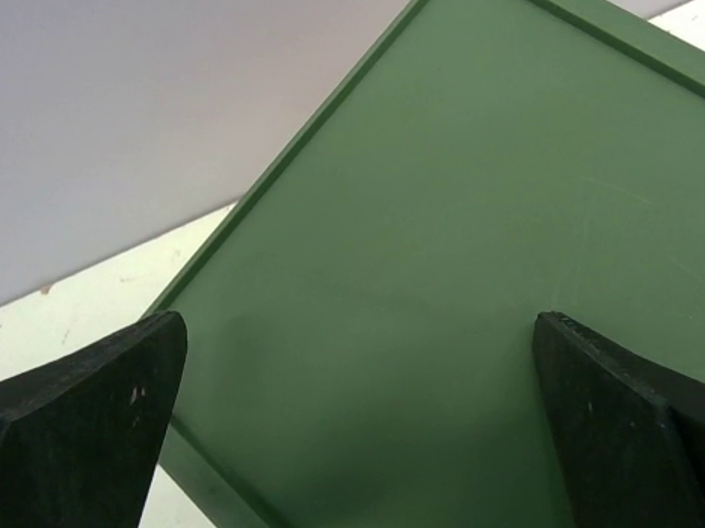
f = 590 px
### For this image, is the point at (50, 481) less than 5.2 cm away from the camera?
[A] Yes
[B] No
B

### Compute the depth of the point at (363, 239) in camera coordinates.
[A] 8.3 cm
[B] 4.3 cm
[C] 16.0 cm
C

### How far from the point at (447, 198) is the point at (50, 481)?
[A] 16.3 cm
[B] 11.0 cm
B

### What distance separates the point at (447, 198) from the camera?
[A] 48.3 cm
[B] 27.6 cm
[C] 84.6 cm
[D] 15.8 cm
D

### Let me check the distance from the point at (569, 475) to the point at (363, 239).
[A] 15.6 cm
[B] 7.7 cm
B

